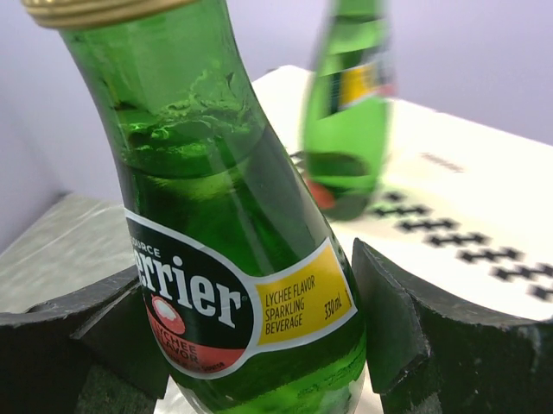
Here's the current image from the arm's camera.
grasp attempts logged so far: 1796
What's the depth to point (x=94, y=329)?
7.3 cm.

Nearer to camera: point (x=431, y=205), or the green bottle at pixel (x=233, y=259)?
The green bottle at pixel (x=233, y=259).

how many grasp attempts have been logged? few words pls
1796 grasp attempts

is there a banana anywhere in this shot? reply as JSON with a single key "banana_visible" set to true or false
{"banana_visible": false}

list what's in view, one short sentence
Two green glass bottles, dark gripper fingers, a pale surface with a black checkered pattern, and a plain light wall.

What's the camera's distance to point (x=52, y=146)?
88.8 cm.

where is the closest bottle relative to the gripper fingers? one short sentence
The closest bottle is between the two dark gripper fingers.

